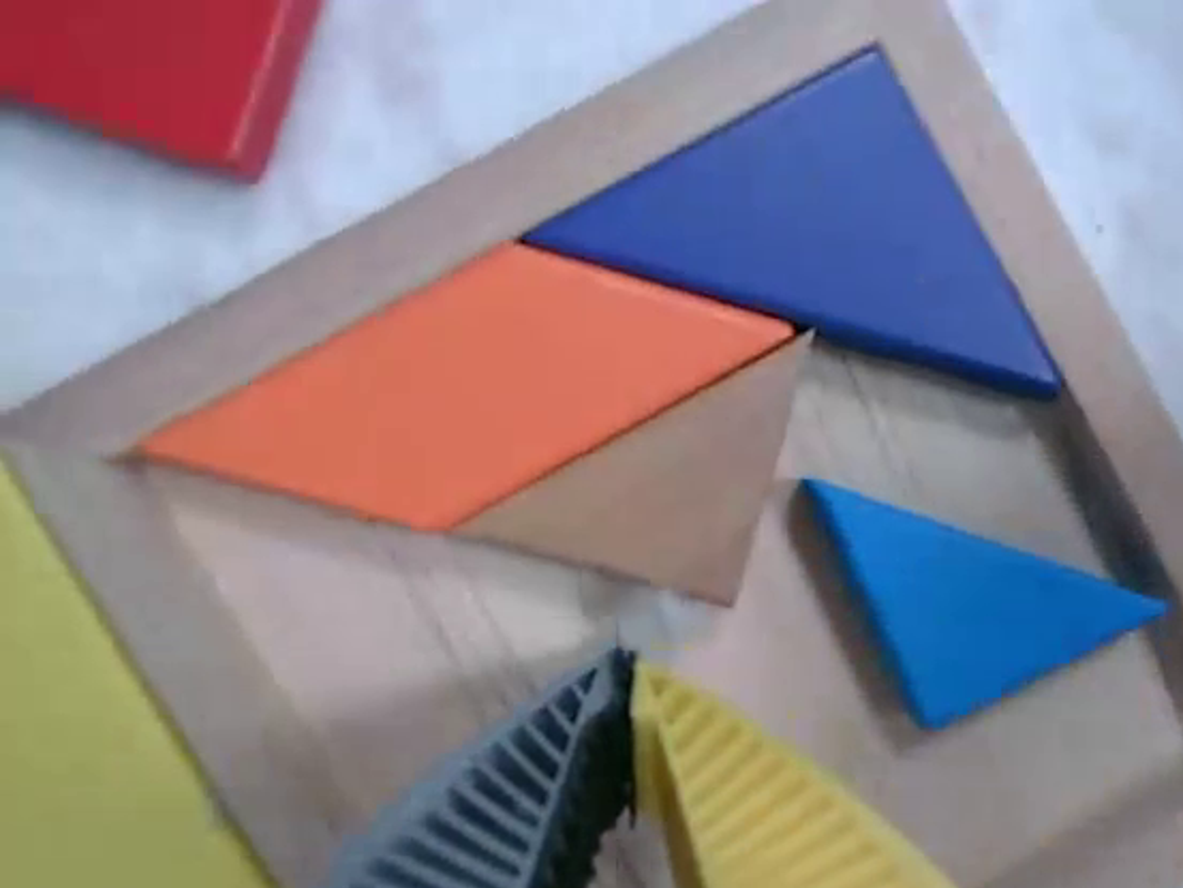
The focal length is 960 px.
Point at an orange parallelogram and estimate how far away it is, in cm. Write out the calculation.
Location: (458, 384)
Opposite edges: (414, 295), (519, 489)
Span in the image = √((519 - 414)² + (489 - 295)²) = 221 px
Actual span ≈ 2.6 cm
Distance = focal length × actual span / span in the image = 960 × 2.6 / 221 = 11.3 cm
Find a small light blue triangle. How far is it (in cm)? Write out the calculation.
Location: (963, 602)
Opposite edges: (920, 724), (985, 538)
Span in the image = √((985 - 920)² + (724 - 538)²) = 197 px
Actual span ≈ 2.4 cm
Distance = focal length × actual span / span in the image = 960 × 2.4 / 197 = 11.7 cm
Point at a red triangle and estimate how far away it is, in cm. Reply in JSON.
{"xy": [159, 65], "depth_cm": 11.3}
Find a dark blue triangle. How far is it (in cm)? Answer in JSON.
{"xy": [822, 202], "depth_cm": 11.7}
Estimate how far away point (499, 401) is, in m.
0.115
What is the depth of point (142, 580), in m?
0.114
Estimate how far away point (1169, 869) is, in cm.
12.5
